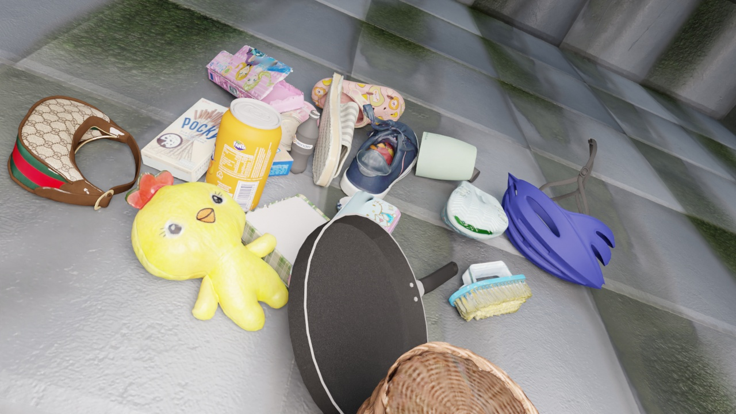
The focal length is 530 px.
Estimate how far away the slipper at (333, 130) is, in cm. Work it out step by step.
Edges: (342, 76), (318, 185)
True size parallel to the image plane: about 19.1 cm
Size in the image = sqrt((342 - 318)^2 + (185 - 76)^2) = 112 px
Depth = focal length * true size / size in the image = 530 * 19.1 / 112 = 90.4 cm
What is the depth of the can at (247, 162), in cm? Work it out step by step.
Edges: (268, 104), (234, 200)
True size parallel to the image plane: about 13.6 cm
Size in the image = sqrt((268 - 234)^2 + (200 - 104)^2) = 102 px
Depth = focal length * true size / size in the image = 530 * 13.6 / 102 = 70.7 cm
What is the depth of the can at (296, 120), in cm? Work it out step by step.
Edges: (308, 102), (280, 147)
True size parallel to the image plane: about 9.1 cm
Size in the image = sqrt((308 - 280)^2 + (147 - 102)^2) = 53 px
Depth = focal length * true size / size in the image = 530 * 9.1 / 53 = 91.0 cm
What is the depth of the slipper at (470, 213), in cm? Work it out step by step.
Edges: (448, 198), (504, 231)
True size parallel to the image plane: about 11.2 cm
Size in the image = sqrt((504 - 448)^2 + (231 - 198)^2) = 65 px
Depth = focal length * true size / size in the image = 530 * 11.2 / 65 = 91.3 cm
